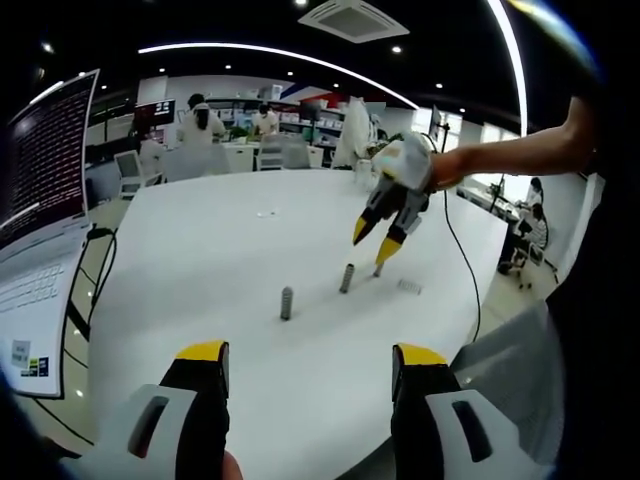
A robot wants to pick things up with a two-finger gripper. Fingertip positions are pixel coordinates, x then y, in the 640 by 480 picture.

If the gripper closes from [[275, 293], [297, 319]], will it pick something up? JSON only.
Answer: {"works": true}

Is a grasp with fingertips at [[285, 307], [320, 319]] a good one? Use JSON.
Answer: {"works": false, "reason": "finger_hits_object"}

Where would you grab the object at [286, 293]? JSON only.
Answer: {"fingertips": [[272, 305], [301, 304]]}

